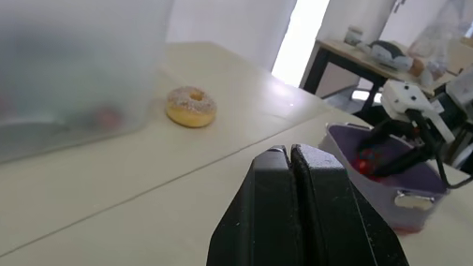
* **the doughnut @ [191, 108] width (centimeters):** 7.3
